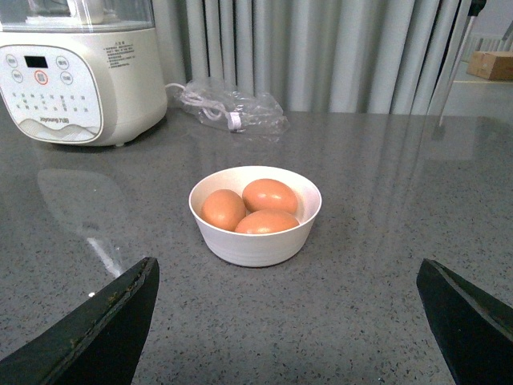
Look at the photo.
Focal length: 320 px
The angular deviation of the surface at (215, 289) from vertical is 90 deg.
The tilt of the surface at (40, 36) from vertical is 31 deg.
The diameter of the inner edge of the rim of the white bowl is 113 mm.
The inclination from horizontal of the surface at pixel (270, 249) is 73 deg.
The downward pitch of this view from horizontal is 30 deg.
